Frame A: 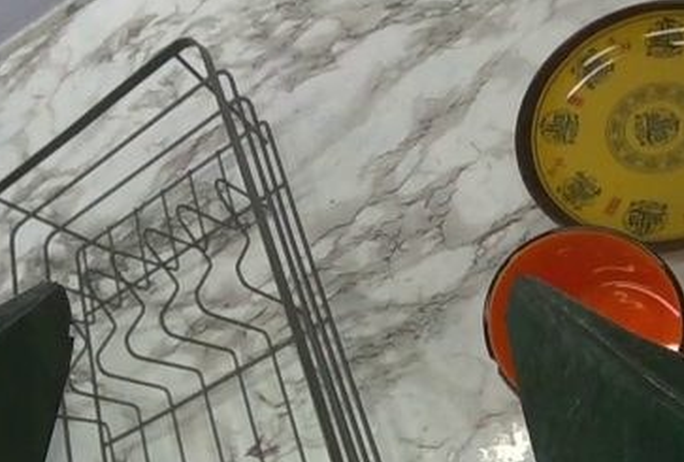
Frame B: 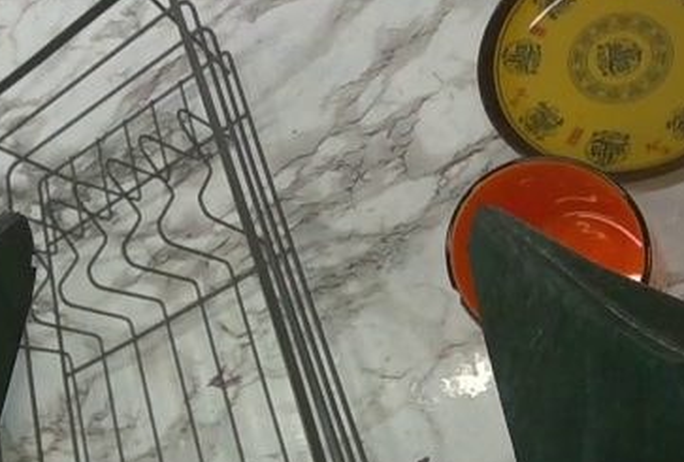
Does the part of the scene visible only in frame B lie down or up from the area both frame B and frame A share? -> Down
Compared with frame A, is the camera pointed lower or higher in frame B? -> Lower
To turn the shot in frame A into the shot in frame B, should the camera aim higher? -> No
